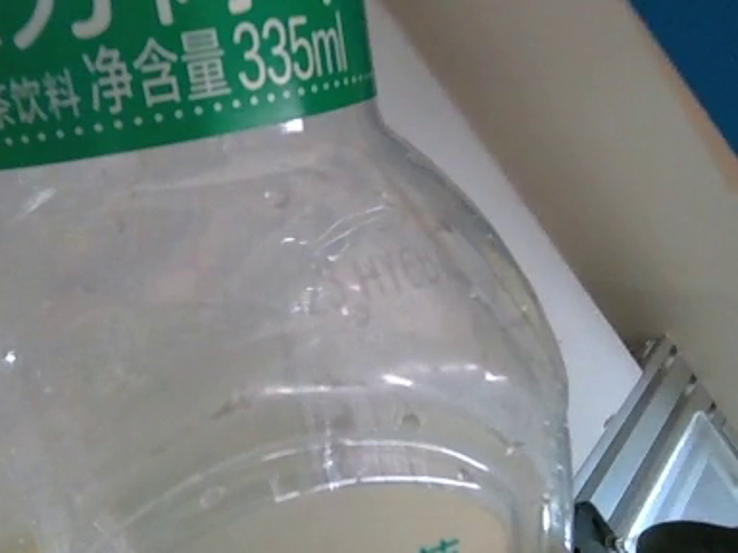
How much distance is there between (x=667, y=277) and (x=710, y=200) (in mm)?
74

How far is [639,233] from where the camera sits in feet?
2.119

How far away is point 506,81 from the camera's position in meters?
0.652

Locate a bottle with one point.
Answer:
(237, 361)

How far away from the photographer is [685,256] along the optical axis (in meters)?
0.633

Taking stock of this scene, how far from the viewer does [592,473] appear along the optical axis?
1.773 ft

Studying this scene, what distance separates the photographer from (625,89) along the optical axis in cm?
60.4

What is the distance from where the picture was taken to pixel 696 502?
1.969 ft

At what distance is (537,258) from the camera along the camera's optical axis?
60.3cm

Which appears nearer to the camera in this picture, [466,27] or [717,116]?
[717,116]

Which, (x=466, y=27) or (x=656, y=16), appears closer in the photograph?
(x=656, y=16)

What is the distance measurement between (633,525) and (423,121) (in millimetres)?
329

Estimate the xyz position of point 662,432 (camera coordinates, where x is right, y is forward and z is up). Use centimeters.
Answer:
(22.8, 60.7, -12.3)

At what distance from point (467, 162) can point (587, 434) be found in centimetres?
22.2

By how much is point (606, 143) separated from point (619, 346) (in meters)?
0.163

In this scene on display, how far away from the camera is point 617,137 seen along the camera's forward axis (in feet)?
2.043

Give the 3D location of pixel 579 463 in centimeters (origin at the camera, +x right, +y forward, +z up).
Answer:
(14.6, 53.7, -13.1)
